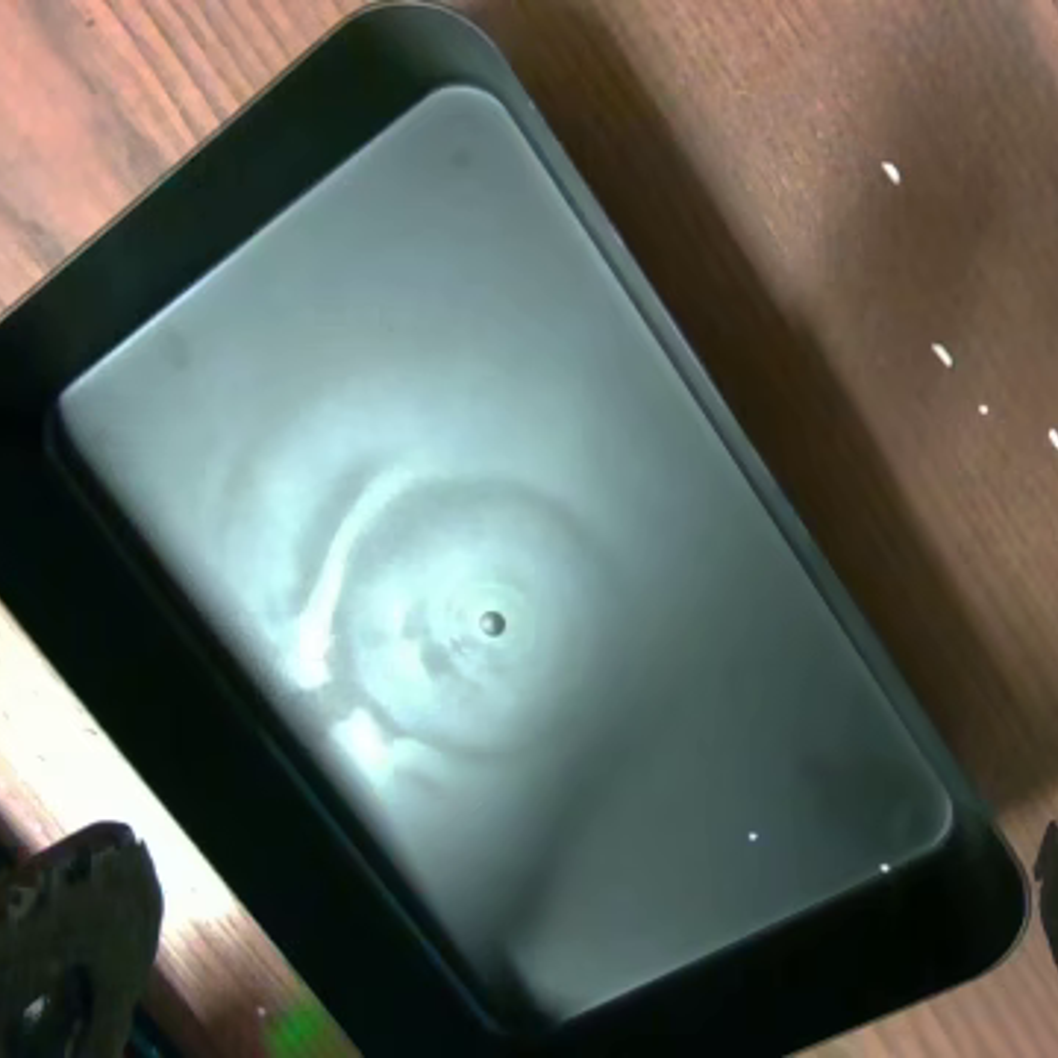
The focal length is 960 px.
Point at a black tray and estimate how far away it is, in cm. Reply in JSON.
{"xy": [351, 489], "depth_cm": 27.0}
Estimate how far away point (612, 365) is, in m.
0.251
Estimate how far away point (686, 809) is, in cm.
28.1
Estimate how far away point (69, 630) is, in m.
0.260
